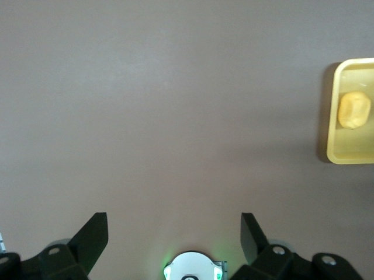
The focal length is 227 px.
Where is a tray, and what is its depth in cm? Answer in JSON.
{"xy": [352, 143], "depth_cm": 59.4}
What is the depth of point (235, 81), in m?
0.583
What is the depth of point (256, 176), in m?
0.636
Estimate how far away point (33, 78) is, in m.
0.626
